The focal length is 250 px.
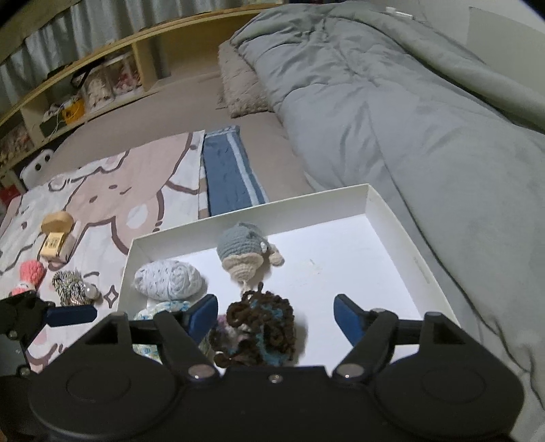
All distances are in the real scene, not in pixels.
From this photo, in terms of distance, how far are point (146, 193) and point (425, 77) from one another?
1.989ft

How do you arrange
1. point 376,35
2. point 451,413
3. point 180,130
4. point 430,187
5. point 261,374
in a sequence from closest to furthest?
point 451,413, point 261,374, point 430,187, point 376,35, point 180,130

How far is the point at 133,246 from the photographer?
0.283 m

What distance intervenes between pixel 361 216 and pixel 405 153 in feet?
0.344

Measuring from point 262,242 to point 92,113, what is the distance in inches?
47.21

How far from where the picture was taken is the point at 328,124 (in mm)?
383

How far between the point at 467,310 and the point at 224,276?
0.263m

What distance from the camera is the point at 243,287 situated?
0.919 ft

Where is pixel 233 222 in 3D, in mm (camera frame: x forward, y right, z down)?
(305, -55, -16)

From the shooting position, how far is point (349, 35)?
47.2 cm

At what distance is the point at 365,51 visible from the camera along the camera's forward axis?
448mm

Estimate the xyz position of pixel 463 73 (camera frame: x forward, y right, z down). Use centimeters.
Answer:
(32.7, 37.5, -32.9)

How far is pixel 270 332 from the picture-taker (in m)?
0.195

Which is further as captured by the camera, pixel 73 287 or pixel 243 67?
pixel 243 67

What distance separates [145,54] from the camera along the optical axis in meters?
0.807

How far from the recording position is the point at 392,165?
28.8 centimetres

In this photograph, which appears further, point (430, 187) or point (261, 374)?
point (430, 187)

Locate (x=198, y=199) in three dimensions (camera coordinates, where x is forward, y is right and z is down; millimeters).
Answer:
(385, -127, -58)

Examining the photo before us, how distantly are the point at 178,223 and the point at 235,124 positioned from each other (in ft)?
1.266

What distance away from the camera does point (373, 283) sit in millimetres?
266

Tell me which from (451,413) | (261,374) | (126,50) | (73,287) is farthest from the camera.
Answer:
(126,50)

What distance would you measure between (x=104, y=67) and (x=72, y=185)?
0.755 meters

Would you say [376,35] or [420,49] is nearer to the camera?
[420,49]
